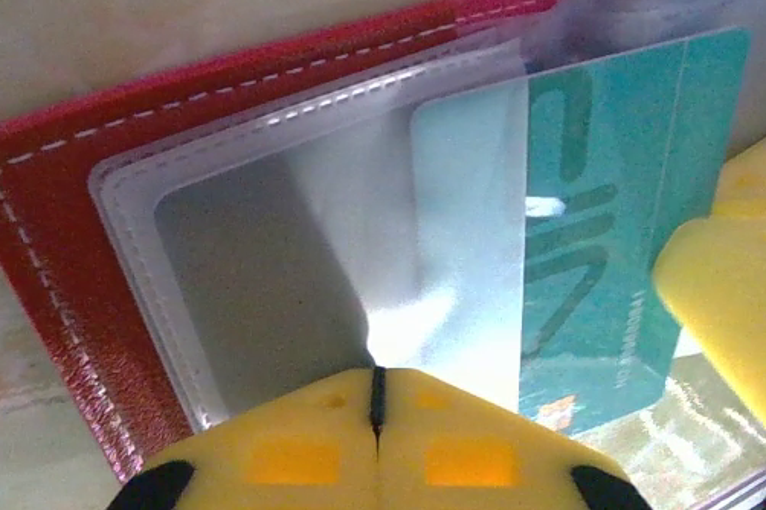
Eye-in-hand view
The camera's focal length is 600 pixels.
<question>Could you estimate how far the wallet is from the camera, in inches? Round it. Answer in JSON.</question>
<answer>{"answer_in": 3}</answer>
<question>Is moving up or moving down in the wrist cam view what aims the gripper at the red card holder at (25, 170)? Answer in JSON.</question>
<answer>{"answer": "up"}</answer>
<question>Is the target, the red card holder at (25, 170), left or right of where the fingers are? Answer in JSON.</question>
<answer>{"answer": "left"}</answer>
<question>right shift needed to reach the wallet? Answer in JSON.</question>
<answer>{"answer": false}</answer>
